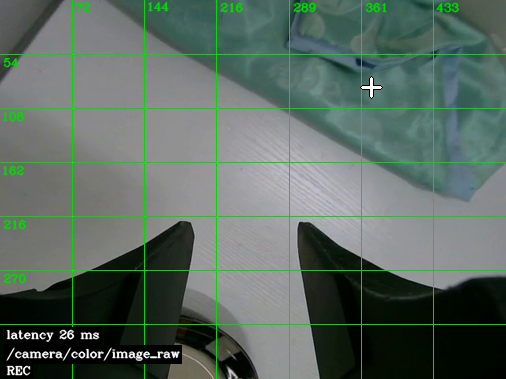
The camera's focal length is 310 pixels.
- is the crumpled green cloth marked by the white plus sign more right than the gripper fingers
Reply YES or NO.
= YES
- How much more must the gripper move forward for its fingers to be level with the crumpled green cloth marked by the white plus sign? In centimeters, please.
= 19.3
